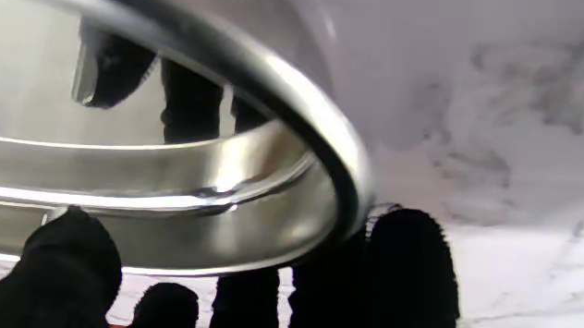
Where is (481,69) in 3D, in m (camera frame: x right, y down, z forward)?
(0.028, -0.014, 0.085)

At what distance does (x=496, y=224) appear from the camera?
0.142 meters

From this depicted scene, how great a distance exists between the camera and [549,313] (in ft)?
0.771

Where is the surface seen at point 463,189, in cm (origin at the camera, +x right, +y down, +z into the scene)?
(3.7, 0.6, 12.3)

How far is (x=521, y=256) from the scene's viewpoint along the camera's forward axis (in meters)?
0.165

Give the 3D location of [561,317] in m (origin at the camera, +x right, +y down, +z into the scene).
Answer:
(0.114, 0.067, 0.237)

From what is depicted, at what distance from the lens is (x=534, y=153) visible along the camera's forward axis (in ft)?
0.354

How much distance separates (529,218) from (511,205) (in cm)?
1.0

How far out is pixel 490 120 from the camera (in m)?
0.098

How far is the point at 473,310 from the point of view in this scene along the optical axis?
23.9 centimetres

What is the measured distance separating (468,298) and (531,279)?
0.039 metres

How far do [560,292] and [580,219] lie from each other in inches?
3.05

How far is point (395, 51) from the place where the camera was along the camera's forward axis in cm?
8.2

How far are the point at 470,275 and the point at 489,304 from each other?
4.6 cm

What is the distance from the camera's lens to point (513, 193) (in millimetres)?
125

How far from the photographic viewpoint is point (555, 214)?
0.134 metres

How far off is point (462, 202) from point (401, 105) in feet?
0.152

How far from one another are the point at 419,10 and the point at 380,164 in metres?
0.041
